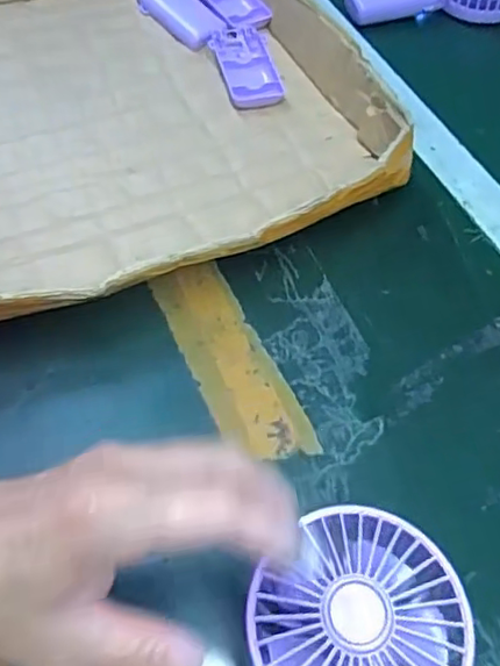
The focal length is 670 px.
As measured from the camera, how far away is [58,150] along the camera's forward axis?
0.49m

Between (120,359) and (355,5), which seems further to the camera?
(355,5)

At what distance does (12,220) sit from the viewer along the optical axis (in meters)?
0.46

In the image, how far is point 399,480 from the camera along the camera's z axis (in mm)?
395

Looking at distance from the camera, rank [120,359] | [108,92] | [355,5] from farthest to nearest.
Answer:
[355,5]
[108,92]
[120,359]

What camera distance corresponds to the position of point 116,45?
0.58m

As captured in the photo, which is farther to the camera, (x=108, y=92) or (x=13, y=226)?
(x=108, y=92)

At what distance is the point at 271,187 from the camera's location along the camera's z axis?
476mm

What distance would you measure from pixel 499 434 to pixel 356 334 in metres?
0.10

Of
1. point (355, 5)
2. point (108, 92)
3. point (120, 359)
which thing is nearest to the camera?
point (120, 359)

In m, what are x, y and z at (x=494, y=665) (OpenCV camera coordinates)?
(0.118, 0.156, 0.357)

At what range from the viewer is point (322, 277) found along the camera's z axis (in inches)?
18.17

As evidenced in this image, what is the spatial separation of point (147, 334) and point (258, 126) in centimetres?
20.7

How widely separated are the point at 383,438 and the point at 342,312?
8.8 centimetres

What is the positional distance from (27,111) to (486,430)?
413 mm

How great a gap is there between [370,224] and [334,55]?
0.542ft

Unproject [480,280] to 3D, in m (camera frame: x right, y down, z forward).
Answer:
(0.162, -0.040, 0.472)

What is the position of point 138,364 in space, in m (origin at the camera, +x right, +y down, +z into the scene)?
(-0.069, 0.016, 0.421)

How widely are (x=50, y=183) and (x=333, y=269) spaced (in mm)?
215

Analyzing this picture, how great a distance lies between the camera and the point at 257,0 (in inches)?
23.34

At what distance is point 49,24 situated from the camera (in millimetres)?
576

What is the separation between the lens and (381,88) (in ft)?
1.56
